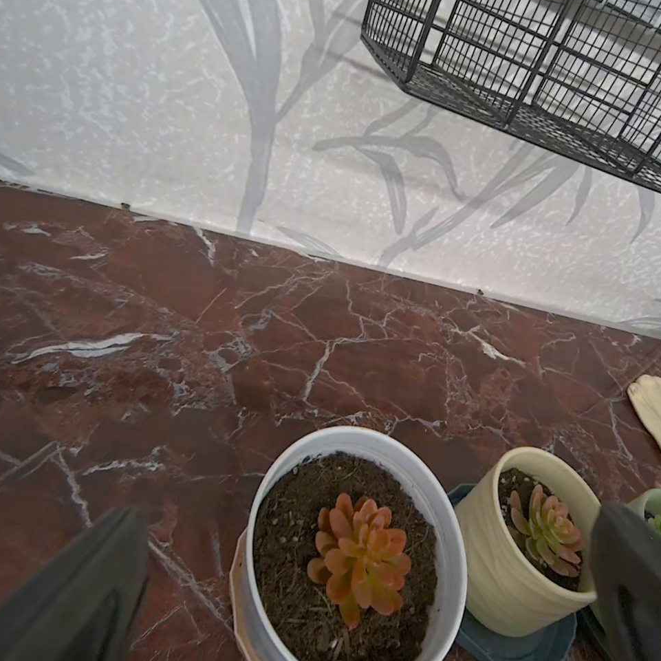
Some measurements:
Estimate the gripper-frame move that brings the fingertips to the orange succulent seen at column 360, row 567. I need it in centimetres. -> Estimate: 0.2 cm to the left, 17.1 cm down and 10.0 cm forward.
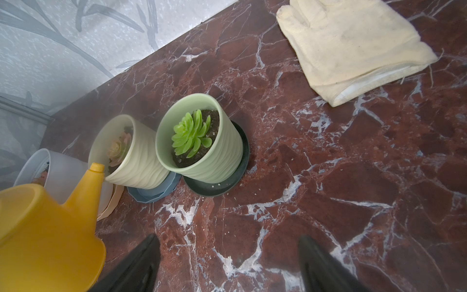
Estimate the gripper-frame move that brings the fingertips to the cream glove. I need it in centimetres. -> Estimate: 19.4 cm to the right, 10.4 cm up and 22.5 cm forward.
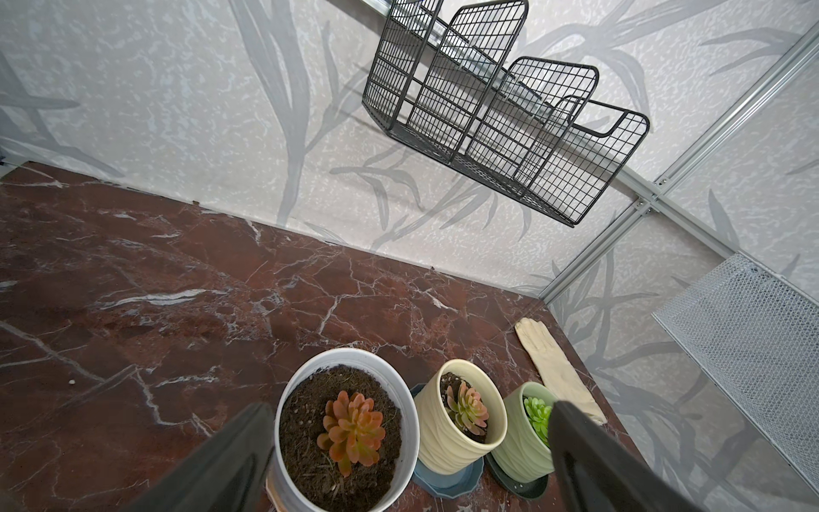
Estimate the gripper-frame move that brings the fingertips to the green pot seen at column 521, row 455. I need it in centimetres. -> Estimate: 15.4 cm to the right, 31.3 cm down and 16.8 cm forward.
